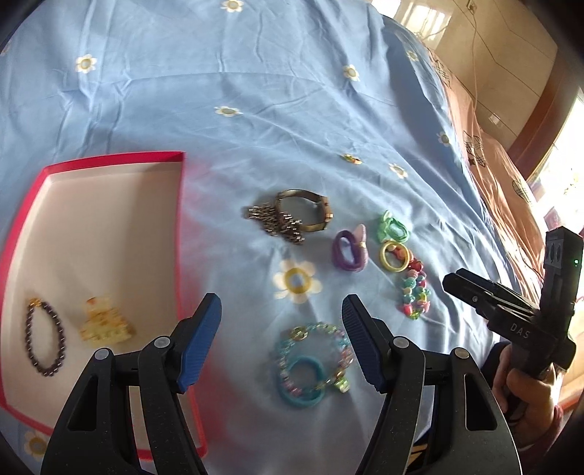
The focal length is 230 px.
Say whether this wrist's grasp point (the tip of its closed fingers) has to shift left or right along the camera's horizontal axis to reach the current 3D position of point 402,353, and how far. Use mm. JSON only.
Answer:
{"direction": "right", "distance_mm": 43}

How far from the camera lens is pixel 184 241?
0.197m

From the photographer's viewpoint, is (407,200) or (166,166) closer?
(166,166)

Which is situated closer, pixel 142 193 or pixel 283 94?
pixel 142 193

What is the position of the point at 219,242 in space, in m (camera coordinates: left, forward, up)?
(0.058, 0.206, -0.002)

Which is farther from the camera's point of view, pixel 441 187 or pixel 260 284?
pixel 441 187

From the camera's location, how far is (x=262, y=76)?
0.372 m

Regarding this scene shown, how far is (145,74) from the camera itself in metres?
0.283

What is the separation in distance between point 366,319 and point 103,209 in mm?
257

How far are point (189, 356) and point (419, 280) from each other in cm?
25.9

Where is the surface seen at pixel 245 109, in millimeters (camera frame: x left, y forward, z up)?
(65, 355, 236)

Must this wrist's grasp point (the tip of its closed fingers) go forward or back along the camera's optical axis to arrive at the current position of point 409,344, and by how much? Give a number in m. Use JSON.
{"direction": "back", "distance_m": 0.061}

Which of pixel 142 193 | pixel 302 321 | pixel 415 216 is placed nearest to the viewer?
pixel 302 321

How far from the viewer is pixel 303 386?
5.48 inches

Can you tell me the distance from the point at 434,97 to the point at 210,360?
2.626ft

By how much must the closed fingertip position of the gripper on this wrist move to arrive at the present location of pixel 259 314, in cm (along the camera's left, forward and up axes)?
(1.8, 4.3, -2.5)

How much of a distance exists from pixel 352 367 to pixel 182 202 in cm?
22.6

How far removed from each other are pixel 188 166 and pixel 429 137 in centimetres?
61.2

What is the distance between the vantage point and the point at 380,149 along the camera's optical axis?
0.425m

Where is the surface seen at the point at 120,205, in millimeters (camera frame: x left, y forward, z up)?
(172, 194, 37)

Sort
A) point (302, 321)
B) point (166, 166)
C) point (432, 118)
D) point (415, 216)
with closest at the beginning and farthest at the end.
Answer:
point (302, 321) < point (166, 166) < point (415, 216) < point (432, 118)

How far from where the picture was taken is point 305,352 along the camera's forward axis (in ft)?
0.524

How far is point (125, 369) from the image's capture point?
5.8cm

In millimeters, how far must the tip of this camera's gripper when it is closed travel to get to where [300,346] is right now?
60

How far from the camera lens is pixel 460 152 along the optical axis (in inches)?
19.40

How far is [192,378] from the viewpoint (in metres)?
0.068

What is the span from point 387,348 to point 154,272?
0.179 m
